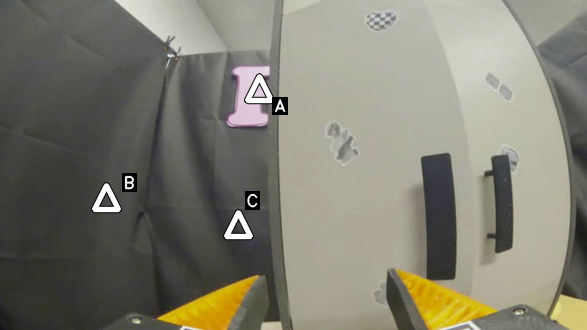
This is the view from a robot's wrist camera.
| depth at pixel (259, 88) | 40.2 centimetres |
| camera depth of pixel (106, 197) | 30.6 centimetres |
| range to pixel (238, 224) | 37.9 centimetres |
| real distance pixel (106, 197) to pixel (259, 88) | 31.3 centimetres |
